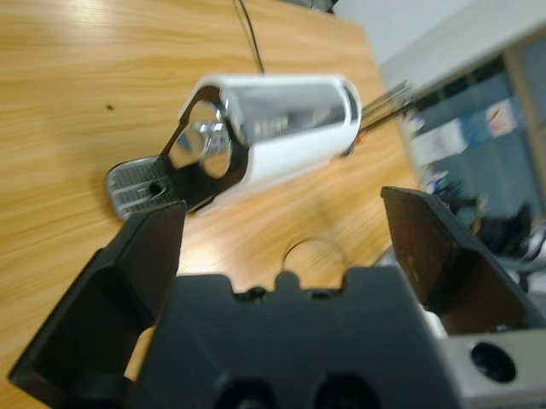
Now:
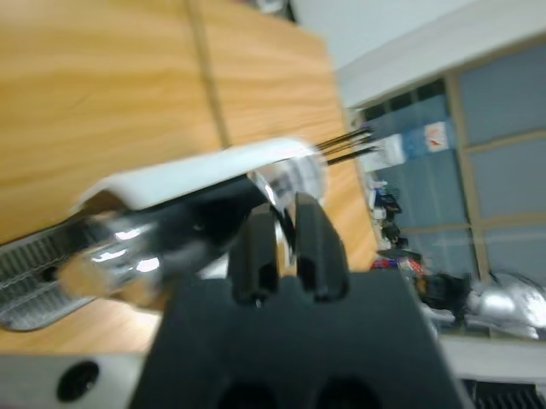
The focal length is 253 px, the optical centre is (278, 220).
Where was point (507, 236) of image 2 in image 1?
out of view
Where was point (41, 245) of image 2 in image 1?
[148, 167]
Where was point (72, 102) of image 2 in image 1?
[163, 76]
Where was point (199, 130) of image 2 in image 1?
hidden
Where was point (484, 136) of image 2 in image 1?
out of view
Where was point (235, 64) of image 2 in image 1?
[281, 49]
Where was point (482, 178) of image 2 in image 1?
out of view
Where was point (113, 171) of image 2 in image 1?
hidden
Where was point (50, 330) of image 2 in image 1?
hidden
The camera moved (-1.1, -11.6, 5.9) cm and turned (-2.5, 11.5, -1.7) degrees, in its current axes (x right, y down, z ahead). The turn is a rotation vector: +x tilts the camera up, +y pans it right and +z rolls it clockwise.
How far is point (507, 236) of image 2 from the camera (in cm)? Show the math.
In image 1: out of view, so can't triangulate
Estimated depth ~ 212.7 cm
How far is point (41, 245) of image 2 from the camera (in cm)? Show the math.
In image 1: (148, 167)
Lens distortion: small
Without the rotation = (148, 167) rotated by (2.5, -11.5, 1.7) degrees = (75, 142)
Parallax in y = 142 - 245 = -103 px
Pixels from centre = 142 - 220 = -78 px
Depth = (focal length * move down - pixels from centre * move ahead) / parallax = (253 * (-11.6) - (-78) * 5.9) / (-103) = (-2934.8 - (-460.2)) / (-103) = -2474.6 / (-103) = 24.0 cm
